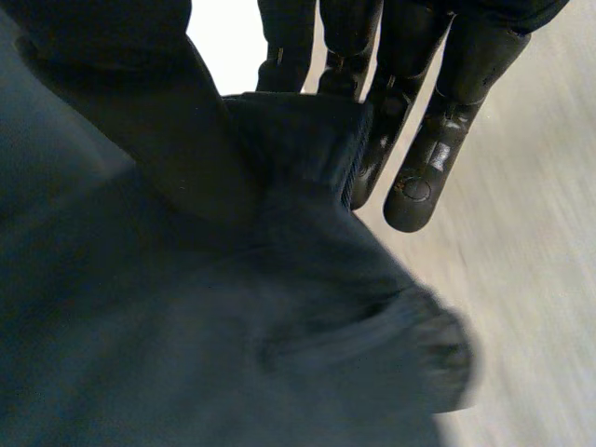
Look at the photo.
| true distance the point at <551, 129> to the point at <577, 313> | 27.1 cm |
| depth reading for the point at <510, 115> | 58.6 cm |
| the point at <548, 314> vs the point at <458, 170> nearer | the point at <548, 314> |
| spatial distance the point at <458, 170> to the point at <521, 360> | 30.5 cm |
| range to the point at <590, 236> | 50.8 cm |
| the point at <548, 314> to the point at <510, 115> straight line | 31.0 cm |
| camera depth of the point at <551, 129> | 55.4 cm |
